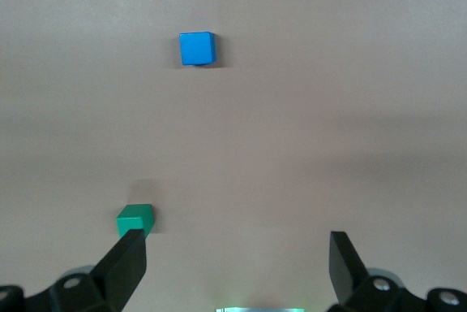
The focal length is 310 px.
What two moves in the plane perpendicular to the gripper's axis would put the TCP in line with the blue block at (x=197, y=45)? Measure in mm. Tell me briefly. Shift 87 millimetres left and 145 millimetres up.
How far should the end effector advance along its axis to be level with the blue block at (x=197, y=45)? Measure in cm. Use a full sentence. Projected onto the approach axis, the distance from the fingertips to the blue block at (x=197, y=45) comes to 35.1 centimetres.
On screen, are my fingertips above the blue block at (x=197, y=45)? No.
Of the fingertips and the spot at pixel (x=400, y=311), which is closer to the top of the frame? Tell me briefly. The fingertips are nearer the top of the frame than the spot at pixel (x=400, y=311).
